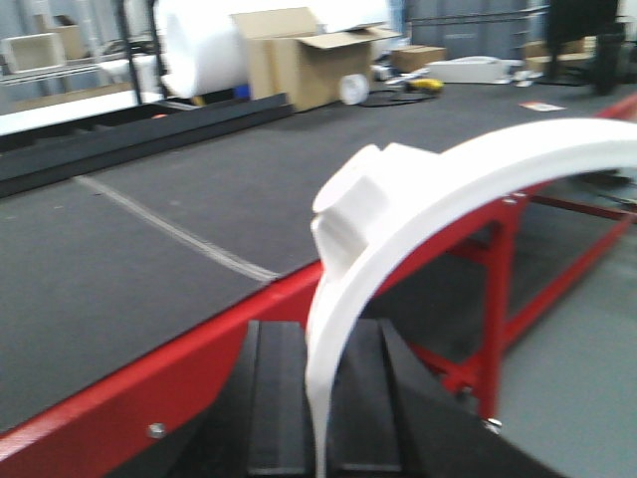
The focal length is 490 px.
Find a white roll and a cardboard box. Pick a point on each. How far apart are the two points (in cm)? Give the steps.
White roll: at (206, 62), depth ≈ 187.9 cm
Cardboard box: at (412, 57), depth ≈ 218.5 cm
Gap in the image plane ≈ 84.7 cm
Depth gap = 218.5 − 187.9 = 30.6 cm
Straight-line distance = √(gap in the image plane² + depth gap²) = √(84.7² + 30.6²) = 90.1 cm
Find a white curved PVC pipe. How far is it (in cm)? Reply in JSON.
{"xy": [392, 196], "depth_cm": 10.0}
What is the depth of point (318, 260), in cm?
77.2
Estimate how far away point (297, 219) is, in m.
0.921
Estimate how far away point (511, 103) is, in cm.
153.3
